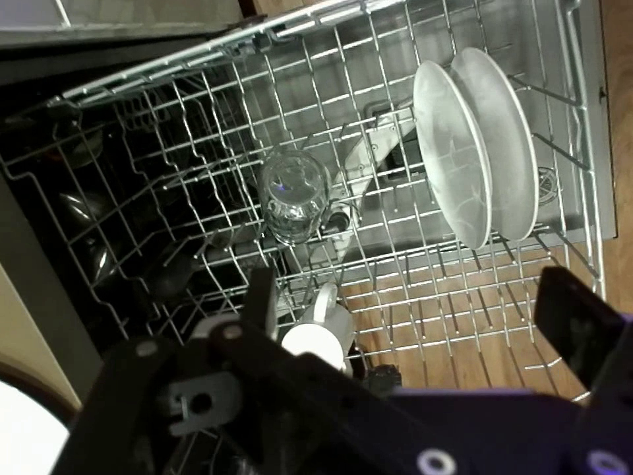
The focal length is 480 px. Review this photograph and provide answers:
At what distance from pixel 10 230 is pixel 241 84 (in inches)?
12.68

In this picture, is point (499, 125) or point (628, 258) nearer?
point (499, 125)

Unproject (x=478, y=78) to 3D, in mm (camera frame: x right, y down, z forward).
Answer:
(143, -140, 426)

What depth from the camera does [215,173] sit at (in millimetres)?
632

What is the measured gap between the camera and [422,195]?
0.622 meters

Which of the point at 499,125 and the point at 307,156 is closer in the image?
the point at 499,125

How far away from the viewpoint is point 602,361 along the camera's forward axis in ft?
0.413

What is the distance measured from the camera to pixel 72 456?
79 mm

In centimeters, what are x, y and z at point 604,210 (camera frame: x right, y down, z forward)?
(56.8, -5.4, 94.8)

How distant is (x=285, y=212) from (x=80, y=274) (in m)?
0.257

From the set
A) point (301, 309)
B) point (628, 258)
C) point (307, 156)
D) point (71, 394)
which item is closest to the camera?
point (71, 394)

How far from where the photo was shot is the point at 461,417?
0.090 m

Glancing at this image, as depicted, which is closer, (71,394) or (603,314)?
(603,314)

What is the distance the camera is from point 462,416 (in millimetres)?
90

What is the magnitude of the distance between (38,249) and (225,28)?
28.16 inches

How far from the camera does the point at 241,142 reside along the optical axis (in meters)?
0.626

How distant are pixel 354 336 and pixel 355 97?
325 millimetres

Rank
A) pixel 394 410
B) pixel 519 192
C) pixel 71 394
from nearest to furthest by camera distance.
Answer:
pixel 394 410 → pixel 71 394 → pixel 519 192

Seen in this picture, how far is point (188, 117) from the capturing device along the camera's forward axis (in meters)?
0.634

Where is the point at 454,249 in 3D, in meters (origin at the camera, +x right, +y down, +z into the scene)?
(0.177, 0.015, 0.620)

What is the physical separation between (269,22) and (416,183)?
0.953ft

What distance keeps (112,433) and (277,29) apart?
1.315 ft

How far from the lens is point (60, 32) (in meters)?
0.500
